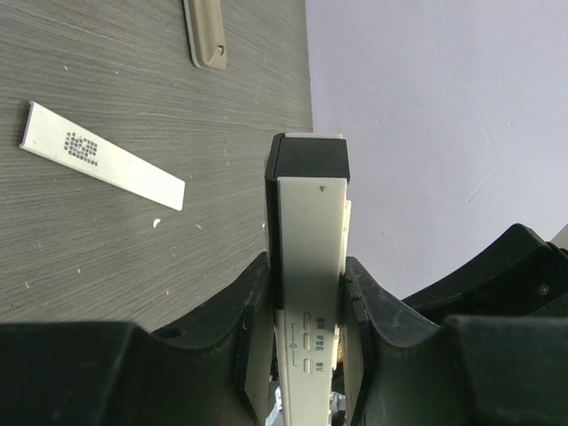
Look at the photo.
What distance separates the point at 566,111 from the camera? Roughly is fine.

Depth: 665 mm.

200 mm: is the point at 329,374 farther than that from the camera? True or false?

False

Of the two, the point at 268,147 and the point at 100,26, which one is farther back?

Probably the point at 268,147.

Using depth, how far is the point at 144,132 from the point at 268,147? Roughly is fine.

I'd say 263 mm.

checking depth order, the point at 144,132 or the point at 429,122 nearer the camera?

I'd say the point at 144,132.

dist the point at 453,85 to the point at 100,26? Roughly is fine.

641 mm

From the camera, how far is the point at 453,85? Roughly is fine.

About 715 mm.

